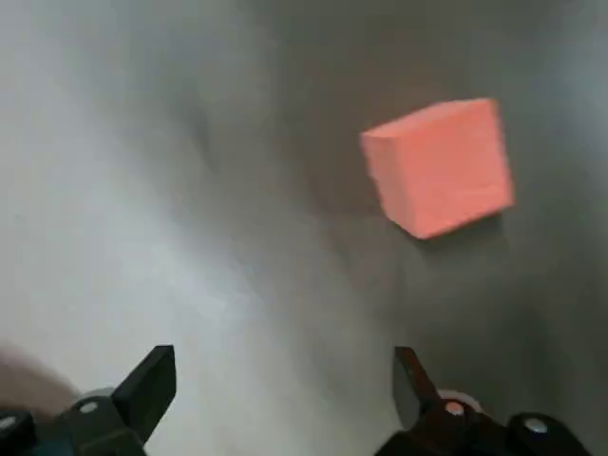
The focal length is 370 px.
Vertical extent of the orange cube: 0.061 m
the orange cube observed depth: 0.206 m
